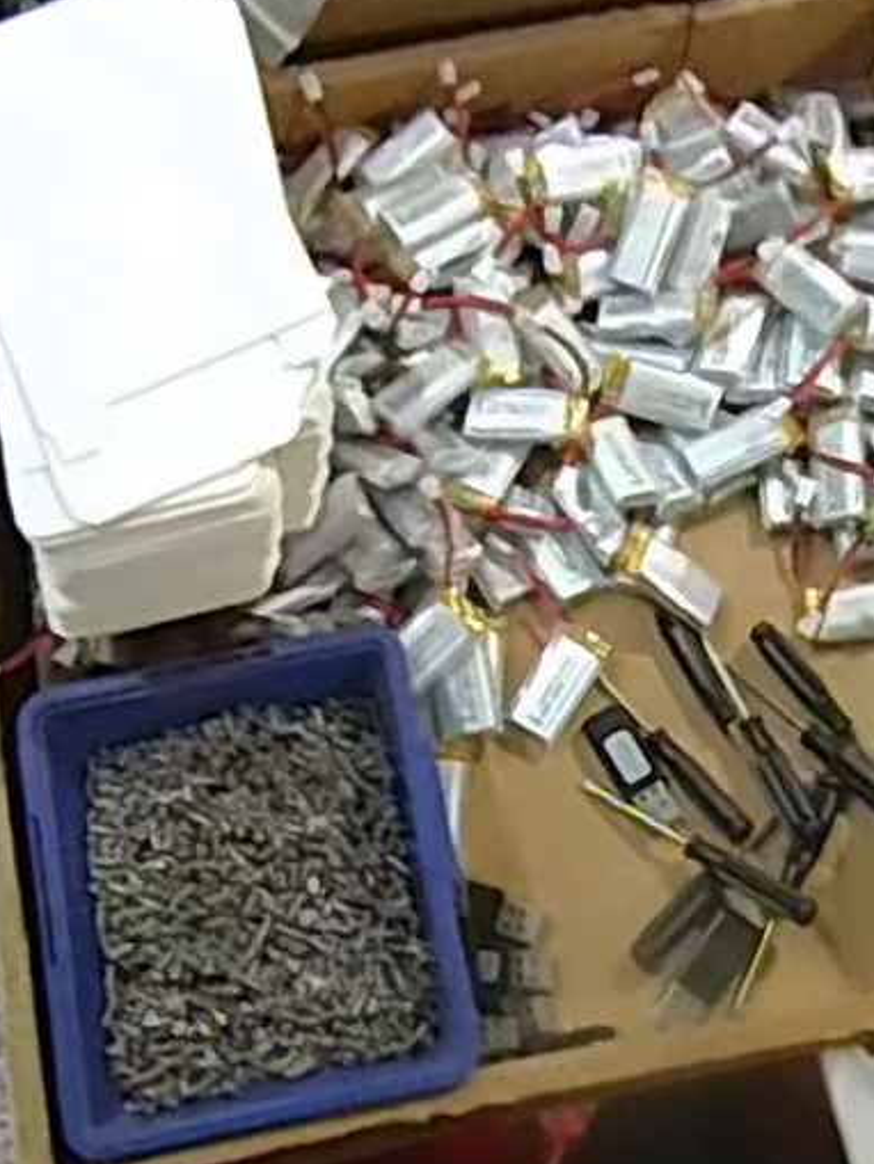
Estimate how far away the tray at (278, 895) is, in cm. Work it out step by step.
Endpoints: (193, 666), (284, 1127)
Actual size ≈ 14.9 cm
Size in pixels = √((284 - 193)² + (1127 - 666)²) = 470 px
Focal length ≈ 1470 px
Distance = focal length × actual size / size in pixels = 1470 × 14.9 / 470 = 46.6 cm
